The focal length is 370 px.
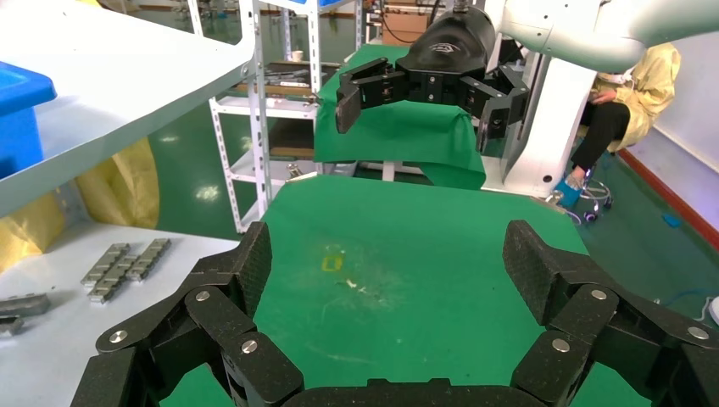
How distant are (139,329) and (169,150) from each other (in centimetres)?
275.0

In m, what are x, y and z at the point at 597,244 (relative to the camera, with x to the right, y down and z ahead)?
(1.294, 0.200, 1.999)

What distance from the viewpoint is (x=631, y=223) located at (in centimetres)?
219.3

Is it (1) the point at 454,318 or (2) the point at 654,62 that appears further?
(2) the point at 654,62

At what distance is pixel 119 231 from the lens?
779 millimetres

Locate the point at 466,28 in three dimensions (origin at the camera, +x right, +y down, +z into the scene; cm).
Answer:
(9.5, -16.0, 32.7)

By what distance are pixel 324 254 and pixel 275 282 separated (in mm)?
93

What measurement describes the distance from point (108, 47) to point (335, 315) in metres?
0.480

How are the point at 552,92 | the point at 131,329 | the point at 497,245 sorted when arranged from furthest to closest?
the point at 552,92 > the point at 497,245 > the point at 131,329

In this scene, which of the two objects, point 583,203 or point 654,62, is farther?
point 583,203

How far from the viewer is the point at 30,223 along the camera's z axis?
0.687m

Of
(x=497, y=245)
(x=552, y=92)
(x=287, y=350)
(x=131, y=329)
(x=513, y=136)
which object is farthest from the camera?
(x=513, y=136)

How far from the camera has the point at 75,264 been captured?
0.690 m

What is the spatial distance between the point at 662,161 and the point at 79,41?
10.483 ft

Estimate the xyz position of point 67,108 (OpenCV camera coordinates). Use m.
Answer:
(-0.307, -0.105, 0.383)

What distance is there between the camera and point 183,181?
219.4cm

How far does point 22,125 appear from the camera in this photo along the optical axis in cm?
24.7

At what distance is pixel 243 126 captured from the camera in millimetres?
2890

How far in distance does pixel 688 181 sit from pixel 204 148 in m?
3.158

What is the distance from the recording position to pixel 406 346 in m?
0.467

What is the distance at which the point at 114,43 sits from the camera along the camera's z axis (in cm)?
50.2

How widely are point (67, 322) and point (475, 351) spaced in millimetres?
624

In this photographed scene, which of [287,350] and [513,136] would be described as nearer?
[287,350]
